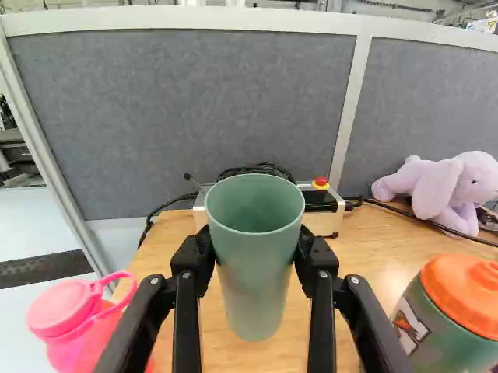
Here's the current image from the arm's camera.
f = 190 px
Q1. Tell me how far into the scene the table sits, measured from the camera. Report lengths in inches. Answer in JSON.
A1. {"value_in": 17}

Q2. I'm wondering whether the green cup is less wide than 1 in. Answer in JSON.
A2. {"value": false}

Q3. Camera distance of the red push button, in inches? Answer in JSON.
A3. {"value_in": 19}

